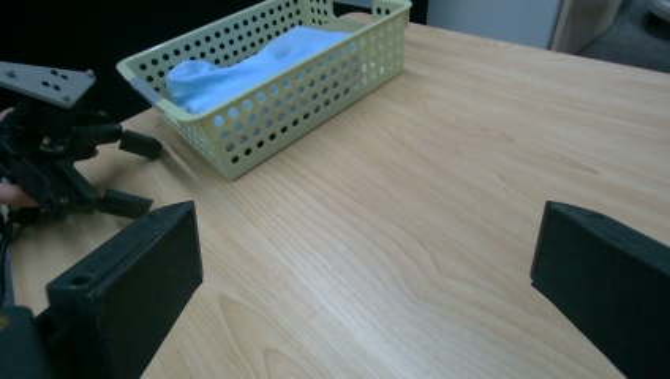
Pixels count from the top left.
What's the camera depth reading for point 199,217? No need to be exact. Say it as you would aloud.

Thirty-one centimetres

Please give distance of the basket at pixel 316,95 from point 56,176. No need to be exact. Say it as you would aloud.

Twenty-four centimetres

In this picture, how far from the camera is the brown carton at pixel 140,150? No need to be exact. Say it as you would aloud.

No brown carton in this image

